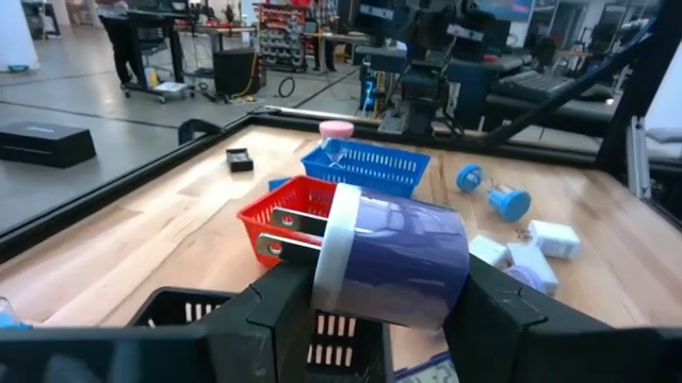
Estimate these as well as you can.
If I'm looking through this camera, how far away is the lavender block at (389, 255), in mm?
79 millimeters

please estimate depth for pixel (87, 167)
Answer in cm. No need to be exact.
242 centimeters

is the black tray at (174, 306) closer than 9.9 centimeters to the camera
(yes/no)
no

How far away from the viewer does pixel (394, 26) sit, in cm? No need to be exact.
47 centimeters

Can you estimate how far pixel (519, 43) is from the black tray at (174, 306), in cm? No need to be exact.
145 centimeters

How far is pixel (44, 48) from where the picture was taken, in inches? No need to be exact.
207 inches

